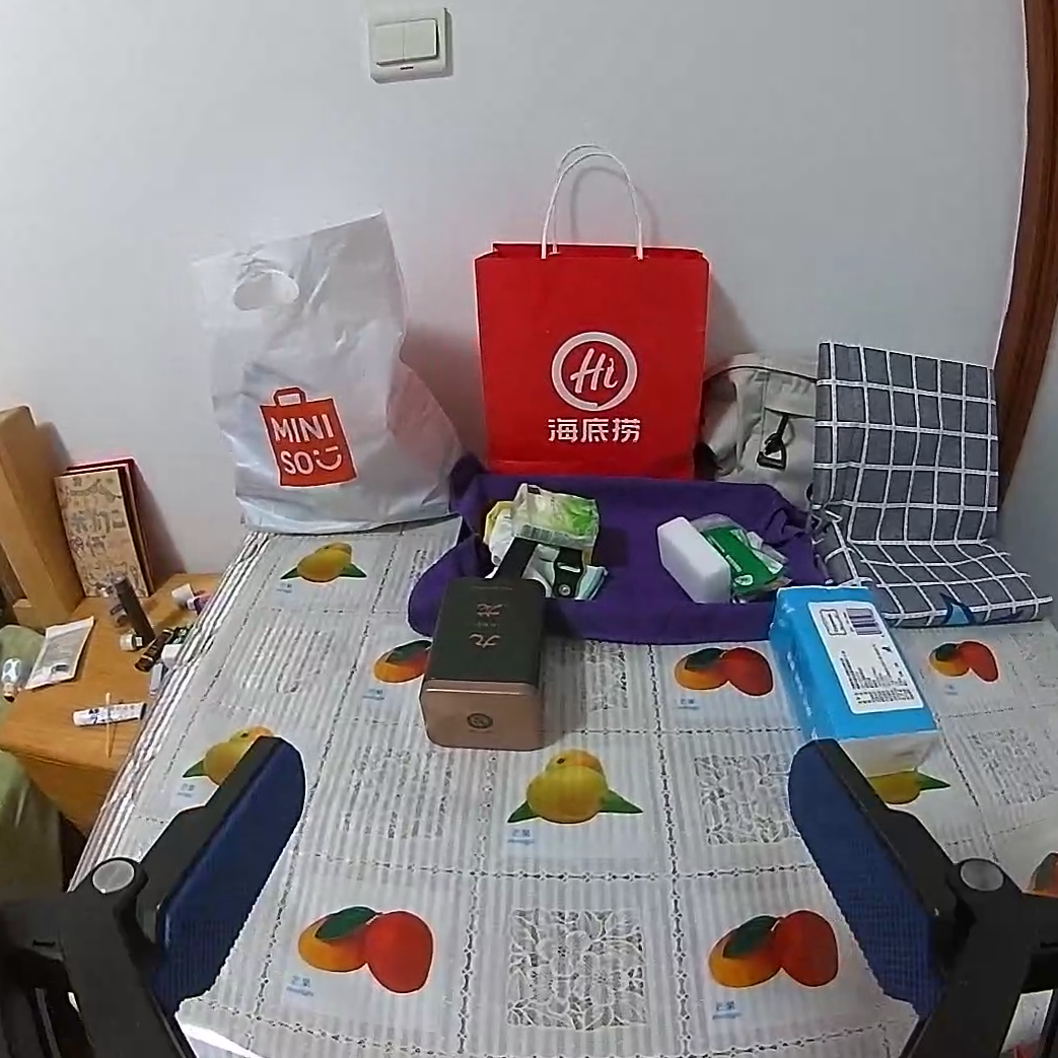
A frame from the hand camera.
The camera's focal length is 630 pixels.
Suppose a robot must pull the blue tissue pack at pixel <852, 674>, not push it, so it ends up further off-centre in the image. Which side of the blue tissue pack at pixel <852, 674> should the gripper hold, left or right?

Right

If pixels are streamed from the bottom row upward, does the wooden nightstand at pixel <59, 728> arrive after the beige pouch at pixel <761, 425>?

No

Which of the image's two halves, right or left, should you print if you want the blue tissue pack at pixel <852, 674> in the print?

Right

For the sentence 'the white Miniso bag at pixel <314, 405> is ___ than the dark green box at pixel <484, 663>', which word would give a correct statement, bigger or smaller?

Bigger

